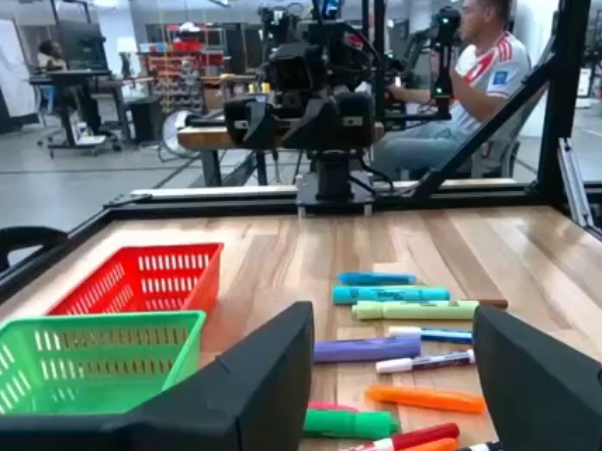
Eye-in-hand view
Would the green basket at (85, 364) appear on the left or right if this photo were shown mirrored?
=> right
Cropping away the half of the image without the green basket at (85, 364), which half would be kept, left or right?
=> left
